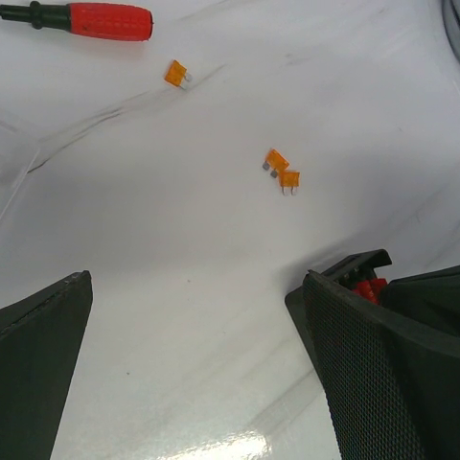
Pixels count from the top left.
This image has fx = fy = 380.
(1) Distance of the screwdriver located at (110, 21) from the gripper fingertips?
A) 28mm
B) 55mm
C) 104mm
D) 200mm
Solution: D) 200mm
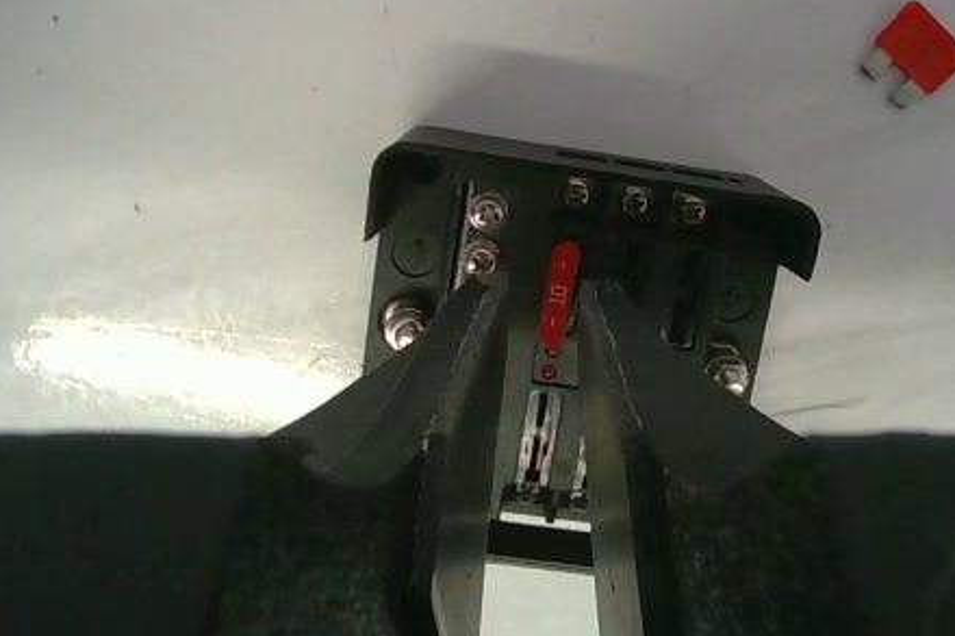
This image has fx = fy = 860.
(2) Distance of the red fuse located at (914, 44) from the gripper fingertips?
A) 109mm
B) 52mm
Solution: A) 109mm
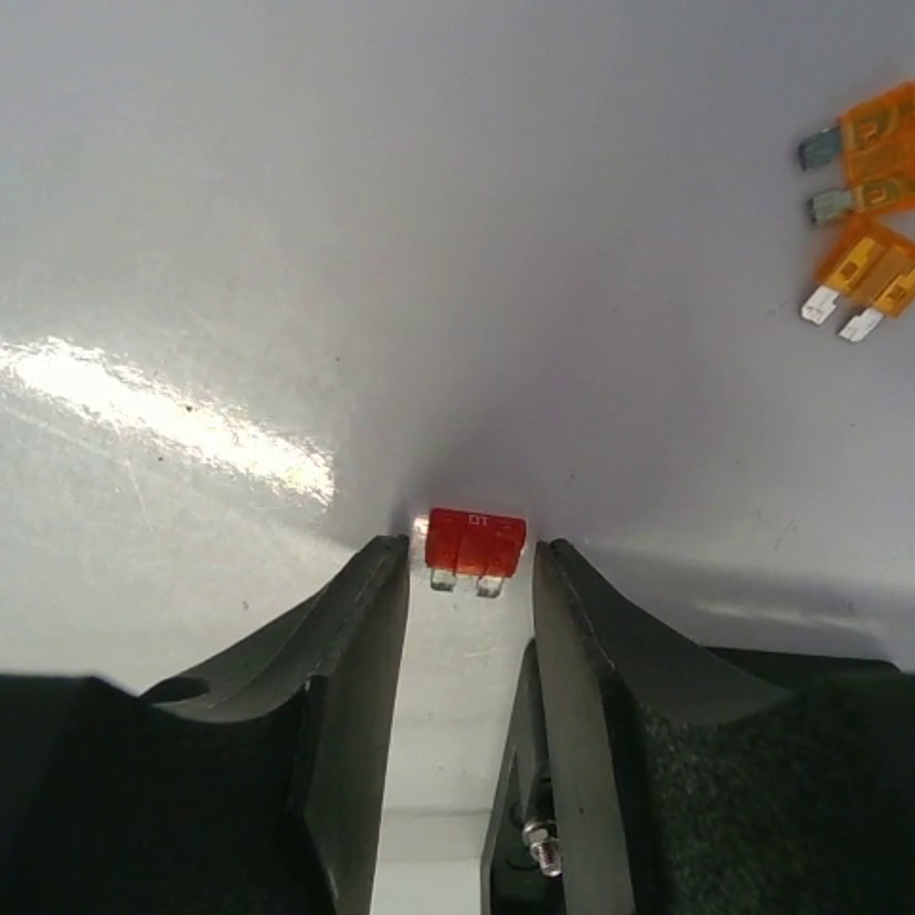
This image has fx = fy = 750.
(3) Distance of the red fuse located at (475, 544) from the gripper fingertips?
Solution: 6mm.
